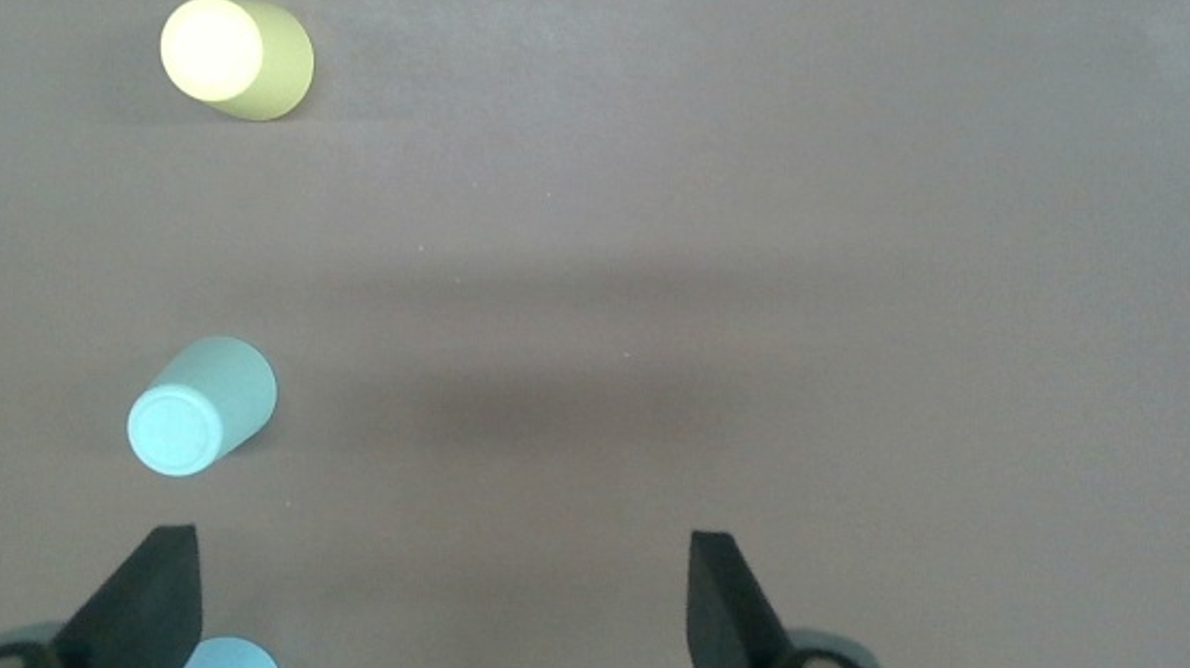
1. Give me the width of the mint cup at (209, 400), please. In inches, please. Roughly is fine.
3 inches
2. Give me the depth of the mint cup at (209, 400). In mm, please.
485 millimeters
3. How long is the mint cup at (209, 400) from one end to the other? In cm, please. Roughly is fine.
10 centimeters
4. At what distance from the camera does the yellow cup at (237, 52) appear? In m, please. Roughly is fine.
0.45 meters
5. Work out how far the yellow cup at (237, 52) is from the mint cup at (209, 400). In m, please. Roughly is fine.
0.20 meters
